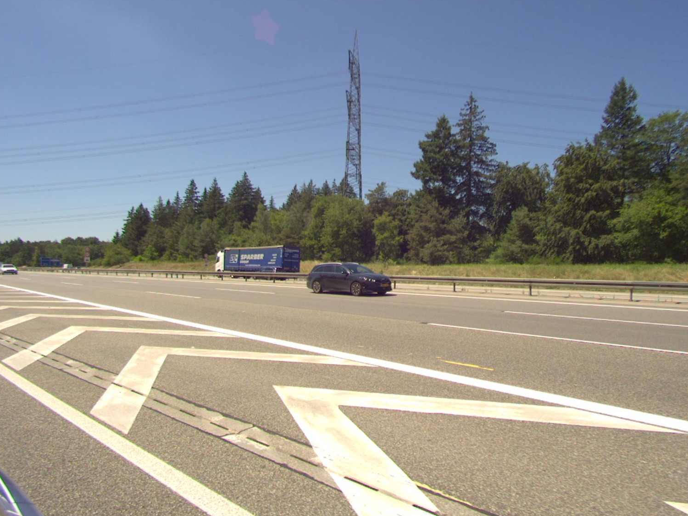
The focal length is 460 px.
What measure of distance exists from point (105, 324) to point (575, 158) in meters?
63.2

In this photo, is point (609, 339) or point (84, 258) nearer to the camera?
point (609, 339)

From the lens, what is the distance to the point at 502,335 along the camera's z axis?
9380 mm

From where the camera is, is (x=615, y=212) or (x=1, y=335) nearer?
(x=1, y=335)

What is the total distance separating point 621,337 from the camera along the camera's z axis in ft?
28.8

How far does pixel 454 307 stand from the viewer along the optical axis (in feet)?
54.6

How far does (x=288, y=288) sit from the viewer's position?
2352cm

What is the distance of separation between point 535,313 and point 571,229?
55402mm

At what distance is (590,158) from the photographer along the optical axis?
5974 cm

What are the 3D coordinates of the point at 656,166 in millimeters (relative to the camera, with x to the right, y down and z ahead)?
(44661, -12733, 63384)

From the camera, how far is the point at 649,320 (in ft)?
38.0

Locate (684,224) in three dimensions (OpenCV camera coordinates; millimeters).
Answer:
(38272, -3709, 49657)

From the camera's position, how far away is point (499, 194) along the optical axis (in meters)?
75.3

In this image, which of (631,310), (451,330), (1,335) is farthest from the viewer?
(631,310)

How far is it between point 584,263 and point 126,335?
5939 centimetres

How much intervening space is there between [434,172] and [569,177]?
22506 mm

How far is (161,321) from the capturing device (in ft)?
43.9

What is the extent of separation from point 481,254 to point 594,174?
21323 mm

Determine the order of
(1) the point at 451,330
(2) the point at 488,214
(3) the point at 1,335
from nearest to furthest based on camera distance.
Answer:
(1) the point at 451,330
(3) the point at 1,335
(2) the point at 488,214

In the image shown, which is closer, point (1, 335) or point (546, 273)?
point (1, 335)

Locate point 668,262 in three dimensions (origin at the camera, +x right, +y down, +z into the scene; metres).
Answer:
(36.54, 0.50, 49.80)

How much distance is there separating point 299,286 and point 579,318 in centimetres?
1354

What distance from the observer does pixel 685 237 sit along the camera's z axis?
162 ft
